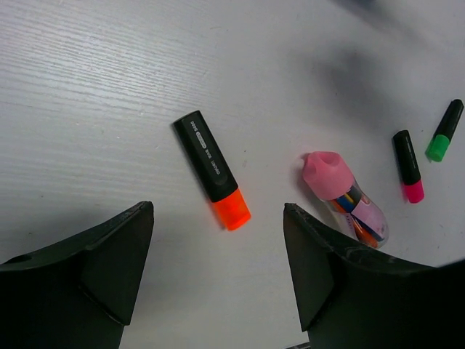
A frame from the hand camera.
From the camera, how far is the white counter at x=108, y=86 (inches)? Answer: 7.8 inches.
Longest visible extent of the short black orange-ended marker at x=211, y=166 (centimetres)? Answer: 10.5 centimetres.
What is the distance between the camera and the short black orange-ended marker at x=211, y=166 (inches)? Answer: 9.1 inches.
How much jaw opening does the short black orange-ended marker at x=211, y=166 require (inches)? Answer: 1.0 inches.
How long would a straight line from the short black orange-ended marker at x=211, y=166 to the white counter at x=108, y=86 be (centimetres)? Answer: 9.4 centimetres.
